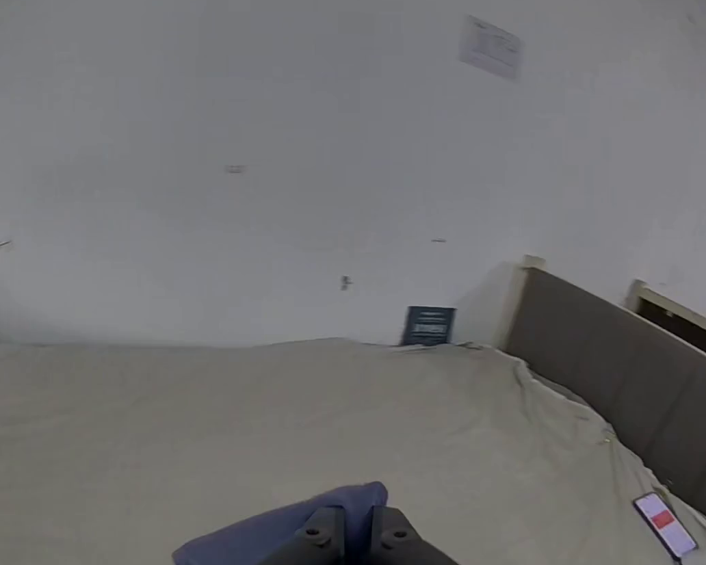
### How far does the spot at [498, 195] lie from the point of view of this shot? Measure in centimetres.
119

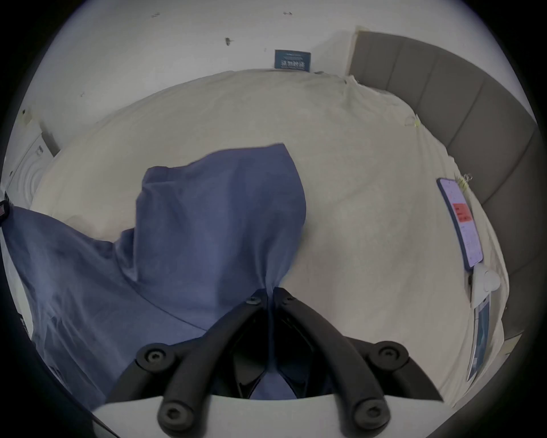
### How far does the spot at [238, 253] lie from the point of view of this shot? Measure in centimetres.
12

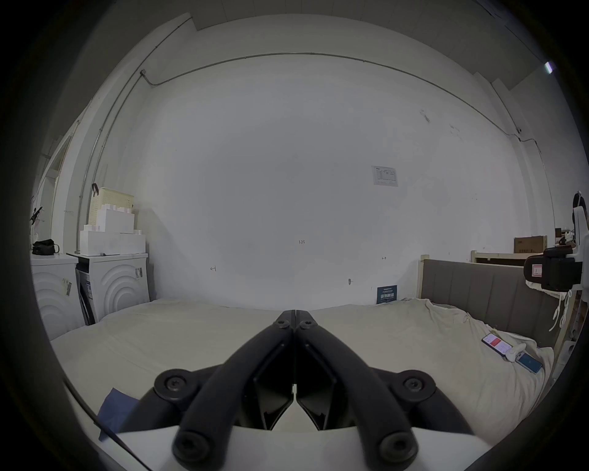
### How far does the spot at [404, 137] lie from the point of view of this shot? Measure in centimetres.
123

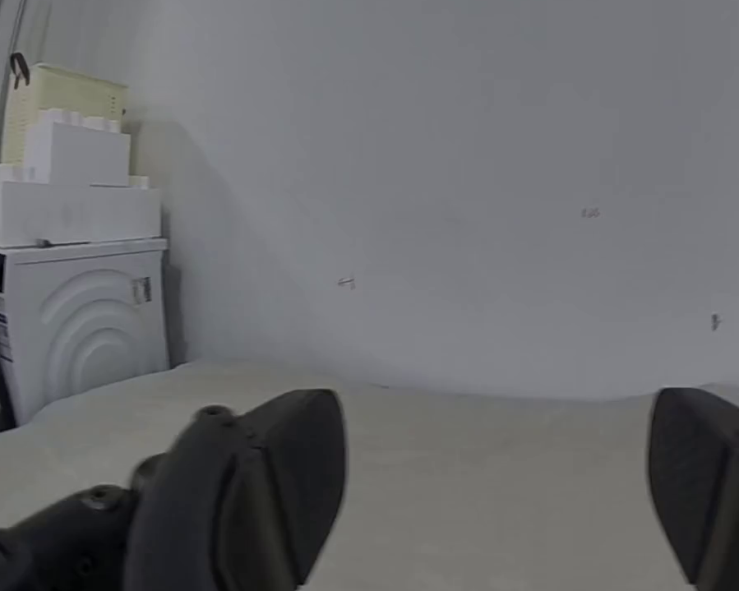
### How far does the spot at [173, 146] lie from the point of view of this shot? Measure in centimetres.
151

